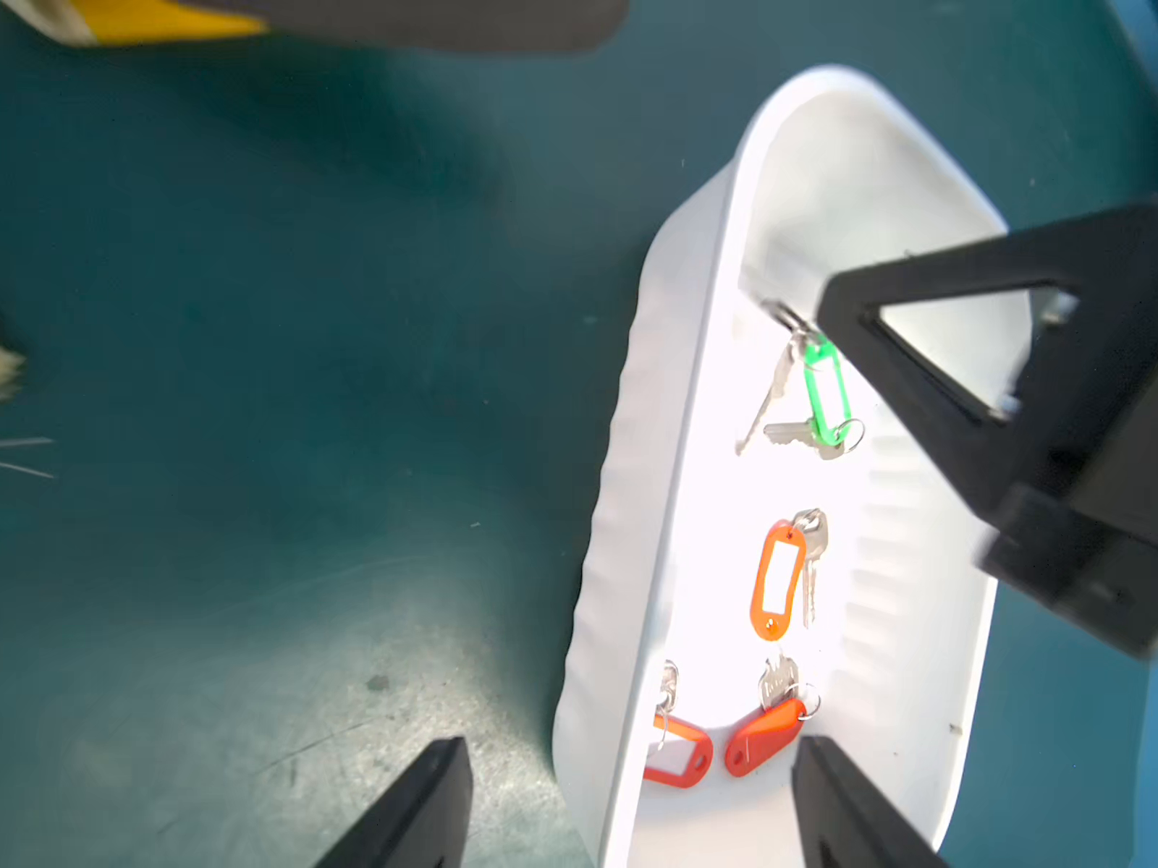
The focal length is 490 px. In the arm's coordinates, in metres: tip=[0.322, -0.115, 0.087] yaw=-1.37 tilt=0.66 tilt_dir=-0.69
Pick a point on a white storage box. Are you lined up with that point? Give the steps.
White storage box: at (841, 191)
Spot straight below the gripper: (620, 722)
Error right in the image ≈ 0.084 m
Error up in the image ≈ 0.122 m
Image right, in the arm's axes = (cos(yaw), sin(yaw)) = (cos(-1.37), sin(-1.37)) = (0.199, -0.980)
Image up, in the arm's axes = (-sin(yaw), cos(yaw)) = (0.980, 0.199)
Move = error right × image right + error up × image up = 0.084 × (0.199, -0.980) + 0.122 × (0.980, 0.199) = (0.136, -0.058) m
Target = tip + move = (0.322, -0.115) + (0.136, -0.058) = (0.458, -0.173) m
Distance to move = √(0.136² + (-0.058)²) = 0.148 m
Lined up (within 0.02 m)? 0.148 ≥ 0.02, so no
